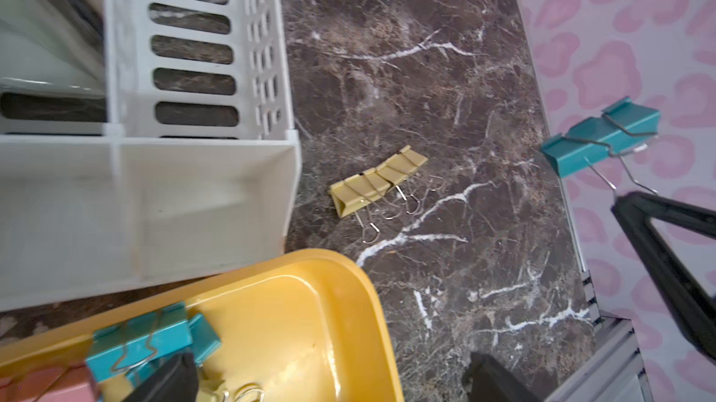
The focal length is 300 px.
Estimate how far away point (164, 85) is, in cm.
21.9
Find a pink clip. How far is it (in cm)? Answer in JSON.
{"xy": [55, 393], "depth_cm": 15.6}
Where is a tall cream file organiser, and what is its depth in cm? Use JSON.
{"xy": [50, 215], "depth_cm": 16.2}
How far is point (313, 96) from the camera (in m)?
0.273
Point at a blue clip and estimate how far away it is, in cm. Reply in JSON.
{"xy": [603, 137], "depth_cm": 16.9}
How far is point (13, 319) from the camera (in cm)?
17.1
